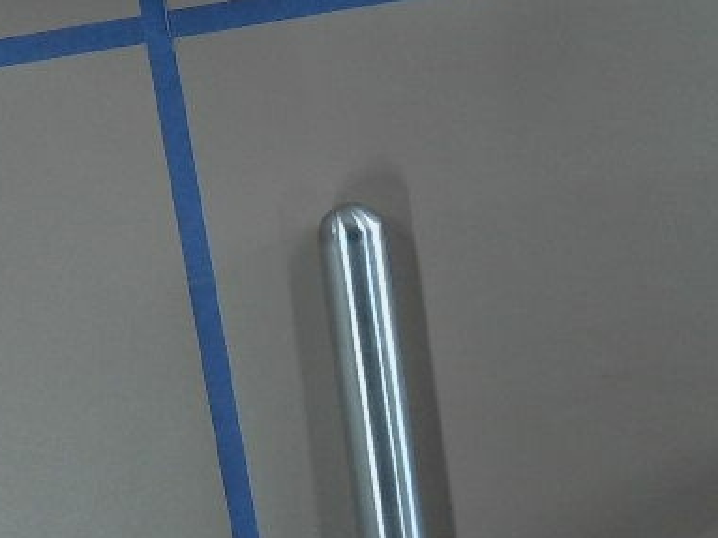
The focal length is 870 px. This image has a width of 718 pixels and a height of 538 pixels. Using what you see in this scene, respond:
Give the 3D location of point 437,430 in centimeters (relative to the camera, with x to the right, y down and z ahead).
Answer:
(2.9, 5.9, 33.0)

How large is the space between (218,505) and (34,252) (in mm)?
116

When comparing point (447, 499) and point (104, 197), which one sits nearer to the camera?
point (104, 197)

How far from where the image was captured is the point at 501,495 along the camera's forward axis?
1.102ft

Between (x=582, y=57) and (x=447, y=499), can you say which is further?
(x=447, y=499)

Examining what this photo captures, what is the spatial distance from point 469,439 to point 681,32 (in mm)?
164

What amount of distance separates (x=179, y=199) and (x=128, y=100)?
0.040 meters

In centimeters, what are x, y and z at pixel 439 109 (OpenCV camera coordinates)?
(2.8, -5.7, 31.2)

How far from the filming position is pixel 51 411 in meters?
0.317

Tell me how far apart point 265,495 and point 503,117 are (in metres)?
0.164

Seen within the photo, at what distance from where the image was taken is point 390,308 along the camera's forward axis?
0.308 metres

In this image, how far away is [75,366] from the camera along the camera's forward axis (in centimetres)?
31.5

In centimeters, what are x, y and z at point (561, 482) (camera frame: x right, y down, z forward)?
(7.4, 7.9, 33.7)

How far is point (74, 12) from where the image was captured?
0.296m

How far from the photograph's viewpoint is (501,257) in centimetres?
32.2

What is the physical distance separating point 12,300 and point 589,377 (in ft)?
0.700

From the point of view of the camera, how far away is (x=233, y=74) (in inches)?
11.97

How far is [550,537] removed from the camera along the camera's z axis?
1.115 feet

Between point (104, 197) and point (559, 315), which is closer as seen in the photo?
point (104, 197)

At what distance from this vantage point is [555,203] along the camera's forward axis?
1.052 feet

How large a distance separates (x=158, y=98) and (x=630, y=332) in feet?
0.626
